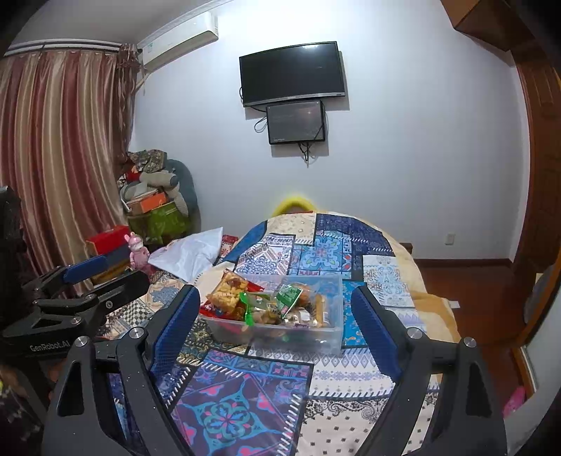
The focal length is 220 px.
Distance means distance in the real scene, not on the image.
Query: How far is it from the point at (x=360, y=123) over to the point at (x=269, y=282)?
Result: The segment joining the point at (x=360, y=123) and the point at (x=269, y=282) has a length of 1.28 meters.
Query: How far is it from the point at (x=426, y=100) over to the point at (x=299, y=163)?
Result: The segment joining the point at (x=426, y=100) and the point at (x=299, y=163) has a length of 1.07 meters.
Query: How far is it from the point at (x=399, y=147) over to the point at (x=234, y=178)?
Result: The segment joining the point at (x=399, y=147) and the point at (x=234, y=178) has a length of 1.26 meters.
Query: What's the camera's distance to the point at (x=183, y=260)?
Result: By my estimate, the point at (x=183, y=260) is 1.04 meters from the camera.
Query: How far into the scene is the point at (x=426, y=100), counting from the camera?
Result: The camera is separated from the point at (x=426, y=100) by 1.00 meters.
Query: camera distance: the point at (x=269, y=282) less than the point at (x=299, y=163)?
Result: yep
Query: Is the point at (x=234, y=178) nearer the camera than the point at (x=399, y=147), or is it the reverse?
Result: Of the two, the point at (x=234, y=178) and the point at (x=399, y=147), the one nearest the camera is the point at (x=399, y=147).
